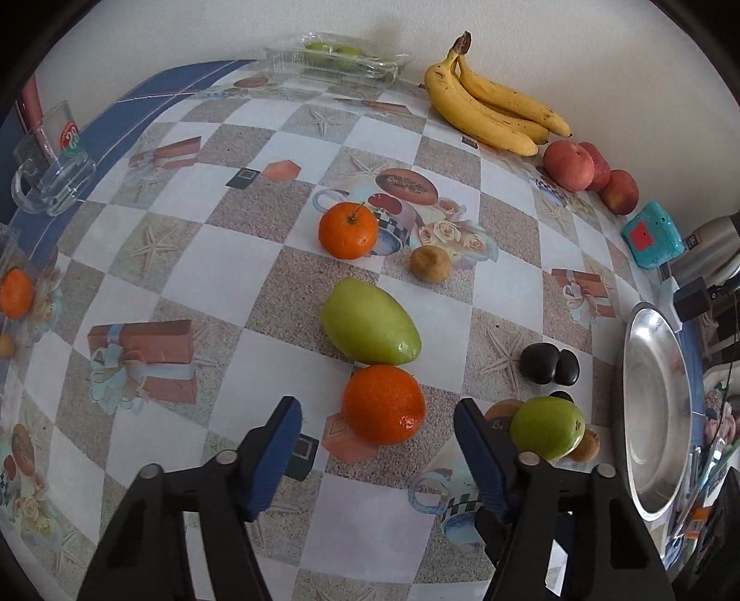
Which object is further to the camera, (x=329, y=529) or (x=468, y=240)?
(x=468, y=240)

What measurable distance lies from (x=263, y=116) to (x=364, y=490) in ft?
1.082

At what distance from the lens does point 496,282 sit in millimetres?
198

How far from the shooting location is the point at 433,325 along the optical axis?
0.573 ft

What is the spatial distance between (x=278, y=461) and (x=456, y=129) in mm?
363

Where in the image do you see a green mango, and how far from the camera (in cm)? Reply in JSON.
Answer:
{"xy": [370, 328], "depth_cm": 13.0}

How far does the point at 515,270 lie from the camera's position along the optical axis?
0.206 m

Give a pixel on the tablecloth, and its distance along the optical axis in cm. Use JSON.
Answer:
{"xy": [222, 296], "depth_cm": 15.4}

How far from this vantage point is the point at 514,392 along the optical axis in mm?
170

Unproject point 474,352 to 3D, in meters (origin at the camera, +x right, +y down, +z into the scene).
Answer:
(0.064, 0.017, 0.174)

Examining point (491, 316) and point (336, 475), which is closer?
point (336, 475)

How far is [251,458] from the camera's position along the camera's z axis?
7.2cm

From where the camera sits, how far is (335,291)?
5.30 inches

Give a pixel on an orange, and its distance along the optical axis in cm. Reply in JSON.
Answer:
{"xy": [383, 404], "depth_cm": 11.7}

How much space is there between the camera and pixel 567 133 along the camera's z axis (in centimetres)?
26.6

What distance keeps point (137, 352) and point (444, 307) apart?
199mm

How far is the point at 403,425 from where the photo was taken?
120mm

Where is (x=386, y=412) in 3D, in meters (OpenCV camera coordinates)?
(0.005, 0.037, 0.117)

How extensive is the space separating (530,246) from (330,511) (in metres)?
0.252

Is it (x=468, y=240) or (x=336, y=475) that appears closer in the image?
(x=336, y=475)
